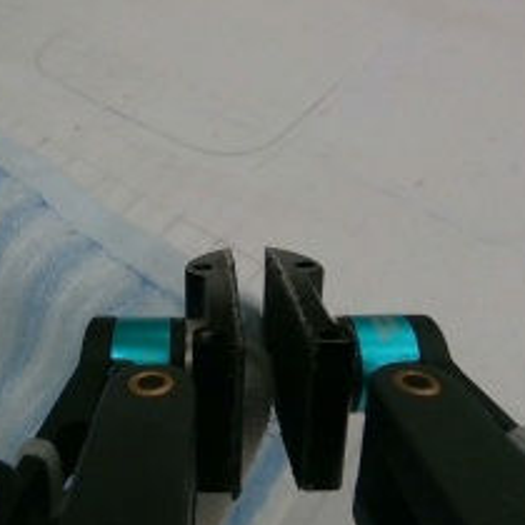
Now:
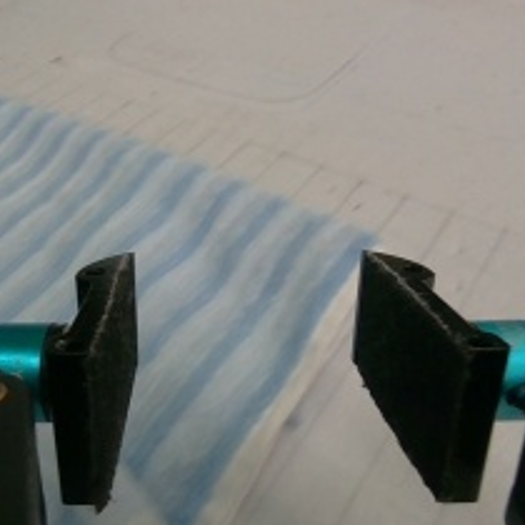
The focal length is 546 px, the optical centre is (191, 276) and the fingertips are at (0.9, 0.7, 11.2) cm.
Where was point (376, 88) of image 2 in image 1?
[348, 145]
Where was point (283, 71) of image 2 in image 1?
[240, 107]
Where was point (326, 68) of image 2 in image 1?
[291, 108]
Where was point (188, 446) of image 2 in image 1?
out of view
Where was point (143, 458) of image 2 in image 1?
out of view
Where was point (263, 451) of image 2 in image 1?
out of view
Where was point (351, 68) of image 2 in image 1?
[322, 111]
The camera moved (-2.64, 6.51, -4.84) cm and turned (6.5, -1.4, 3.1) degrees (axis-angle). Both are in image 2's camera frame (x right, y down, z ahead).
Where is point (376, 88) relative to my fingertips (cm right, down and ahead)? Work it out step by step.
Match in image 1: (348, 145)
Lens distortion: small
Without the rotation = (348, 145) rotated by (-6.5, 1.4, -3.1) degrees = (353, 200)
Shift in y = 200 - 88 = 112 px
Pixels from centre = 200 - 276 = -76 px
Depth = (focal length · move down - pixels from centre · move ahead) / shift = (546 · 6.51 - (-76) · (-4.84)) / 112 = (3554.46 - 367.84) / 112 = 3186.62 / 112 = 28.5 cm
Right of the camera = (x - centre x) · depth / focal length = (376 - 191) · 28.5 / 546 = 9.7 cm
Down from the camera = (y - centre y) · depth / focal length = (88 - 276) · 28.5 / 546 = -9.8 cm
From the fingertips = (right, down, depth) - fingertips = (9.7, -9.8, 28.5) - (0.9, 0.7, 11.2) = (8.8, -10.5, 17.3) cm
If I closed now, would that point be between the fingertips? no
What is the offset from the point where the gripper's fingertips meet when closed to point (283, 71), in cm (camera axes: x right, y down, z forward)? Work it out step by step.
Match in image 1: (240, 107)
Lens distortion: small
Without the rotation = (240, 107) rotated by (-6.5, 1.4, -3.1) degrees = (245, 170)
Shift in y = 170 - 71 = 99 px
Pixels from centre = 170 - 276 = -106 px
Depth = (focal length · move down - pixels from centre · move ahead) / shift = (546 · 6.51 - (-106) · (-4.84)) / 99 = (3554.46 - 513.04) / 99 = 3041.42 / 99 = 30.7 cm
Right of the camera = (x - centre x) · depth / focal length = (283 - 191) · 30.7 / 546 = 5.2 cm
Down from the camera = (y - centre y) · depth / focal length = (71 - 276) · 30.7 / 546 = -11.5 cm
From the fingertips = (right, down, depth) - fingertips = (5.2, -11.5, 30.7) - (0.9, 0.7, 11.2) = (4.3, -12.2, 19.5) cm
If I closed now, would that point be between the fingertips? no
